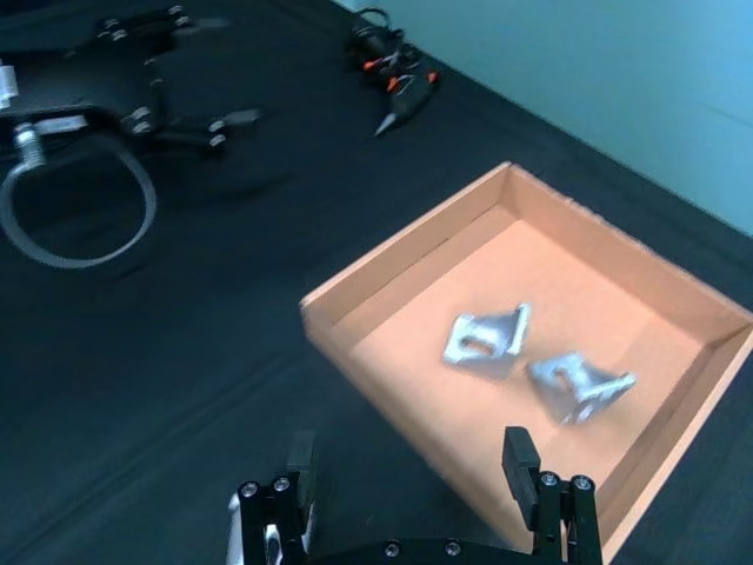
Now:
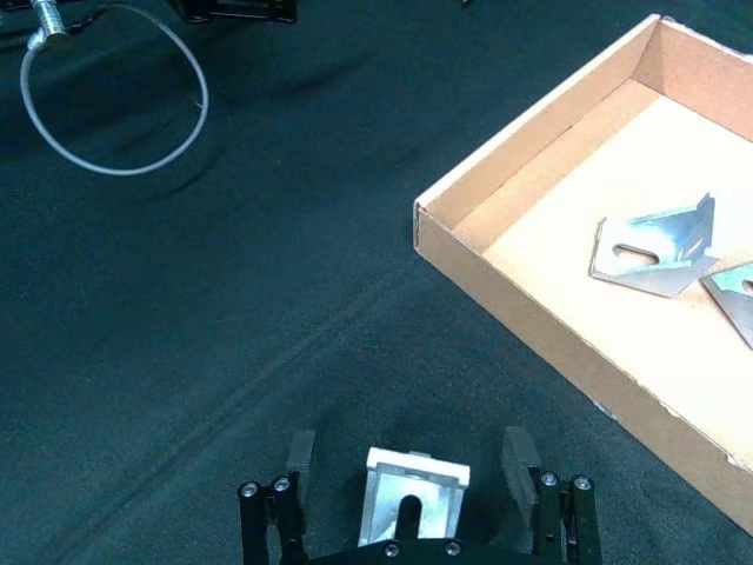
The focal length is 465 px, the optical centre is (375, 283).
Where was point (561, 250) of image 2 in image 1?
[423, 339]
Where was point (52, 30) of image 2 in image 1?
[34, 163]
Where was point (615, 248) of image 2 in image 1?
[462, 341]
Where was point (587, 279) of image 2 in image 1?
[439, 364]
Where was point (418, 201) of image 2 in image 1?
[301, 303]
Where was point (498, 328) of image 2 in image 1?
[365, 401]
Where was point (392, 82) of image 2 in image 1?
[310, 196]
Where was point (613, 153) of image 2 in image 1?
[475, 263]
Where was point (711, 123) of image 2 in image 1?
[552, 242]
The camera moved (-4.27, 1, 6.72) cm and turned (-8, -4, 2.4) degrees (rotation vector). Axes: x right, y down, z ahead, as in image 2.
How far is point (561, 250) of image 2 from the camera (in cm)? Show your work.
Same point in image 1: (423, 339)
Lens distortion: small
Corrected for the turn = (423, 339) rotated by (8, 4, -2.4) degrees = (457, 271)
Shift in x = 457 - 561 = -104 px
Pixels from centre = 457 - 375 = 82 px
Depth = (focal length * move right - pixels from centre * move ahead) / shift = (465 * (-4.27) - 82 * 6.72) / (-104) = (-1985.55 - 551.04) / (-104) = -2536.59 / (-104) = 24.4 cm
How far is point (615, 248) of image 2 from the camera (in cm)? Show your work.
Same point in image 1: (462, 341)
Lens distortion: small
Corrected for the turn = (462, 341) rotated by (8, 4, -2.4) degrees = (496, 272)
Shift in x = 496 - 615 = -119 px
Pixels from centre = 496 - 375 = 121 px
Depth = (focal length * move right - pixels from centre * move ahead) / shift = (465 * (-4.27) - 121 * 6.72) / (-119) = (-1985.55 - 813.12) / (-119) = -2798.67 / (-119) = 23.5 cm
